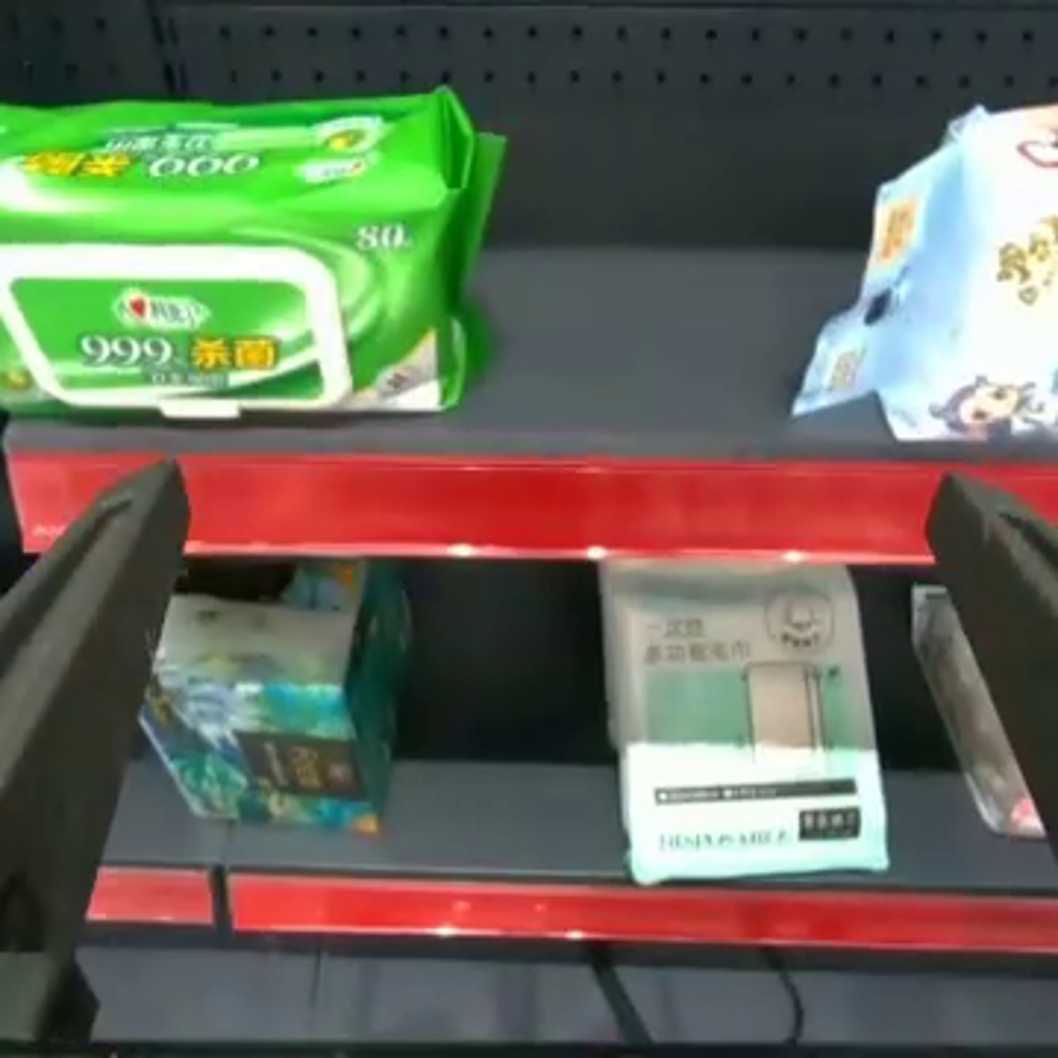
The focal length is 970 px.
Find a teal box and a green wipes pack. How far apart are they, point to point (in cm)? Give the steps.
Teal box: pixel (268, 718), depth ≈ 55.8 cm
Green wipes pack: pixel (189, 260), depth ≈ 30.4 cm
Gap in the image plane ≈ 19.3 cm
Depth gap = 55.8 - 30.4 = 25.4 cm
Straight-line distance = √(gap in the image plane² + depth gap²) = √(19.3² + 25.4²) = 31.9 cm
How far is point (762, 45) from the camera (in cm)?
54.3
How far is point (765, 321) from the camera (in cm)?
41.9
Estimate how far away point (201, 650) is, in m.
0.538
